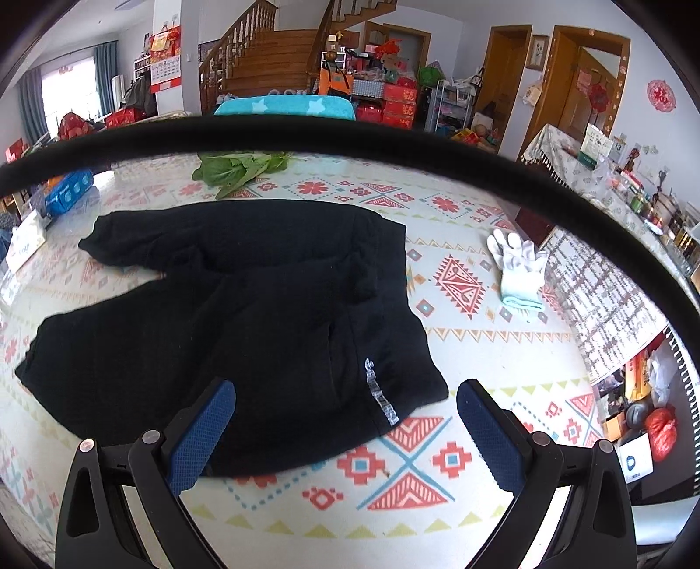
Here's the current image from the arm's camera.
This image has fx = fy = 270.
the surface at <451, 239> z distance from camera	382 millimeters
the surface at <453, 473> z distance from camera	179 millimeters
the surface at <214, 98> z distance from camera	2231 millimeters
